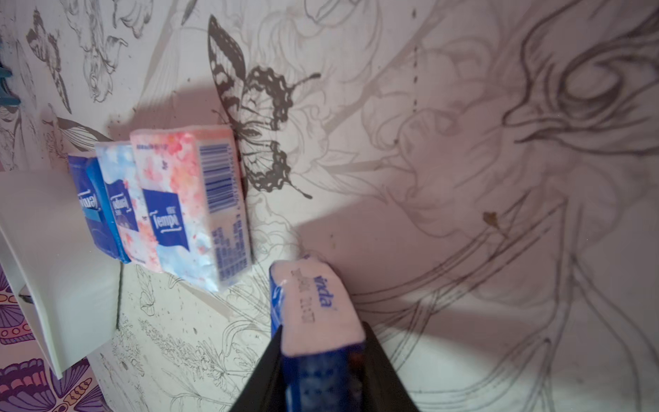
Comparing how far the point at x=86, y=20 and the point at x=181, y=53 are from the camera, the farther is the point at x=86, y=20.
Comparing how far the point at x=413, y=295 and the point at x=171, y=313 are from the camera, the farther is the point at x=171, y=313.
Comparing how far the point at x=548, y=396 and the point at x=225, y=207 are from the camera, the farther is the point at x=225, y=207.
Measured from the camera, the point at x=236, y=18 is 0.10 m away.
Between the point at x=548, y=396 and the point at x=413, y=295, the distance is 0.05 m.
